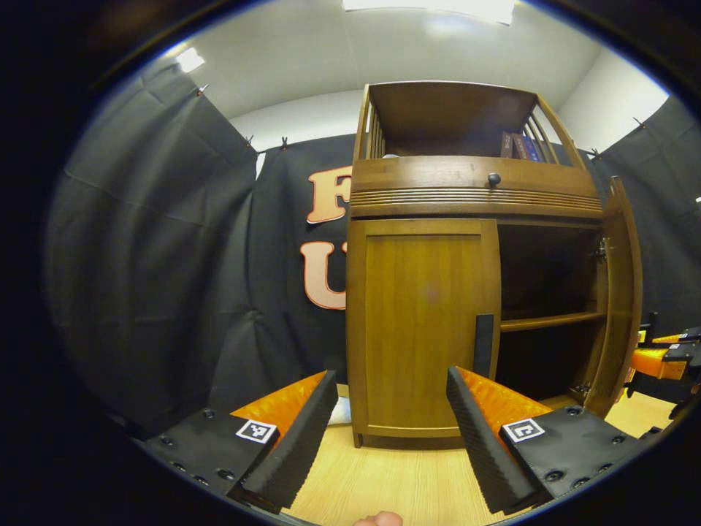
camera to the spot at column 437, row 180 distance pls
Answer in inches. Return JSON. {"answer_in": 16.3}
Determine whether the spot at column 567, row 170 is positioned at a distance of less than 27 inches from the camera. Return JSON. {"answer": true}
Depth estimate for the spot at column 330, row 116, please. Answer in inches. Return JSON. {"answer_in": 50.3}
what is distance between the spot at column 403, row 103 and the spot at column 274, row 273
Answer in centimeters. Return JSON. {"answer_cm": 99.9}
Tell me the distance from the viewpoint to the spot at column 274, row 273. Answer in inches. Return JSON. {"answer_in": 43.0}
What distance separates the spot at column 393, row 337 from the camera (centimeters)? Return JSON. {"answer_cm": 39.5}
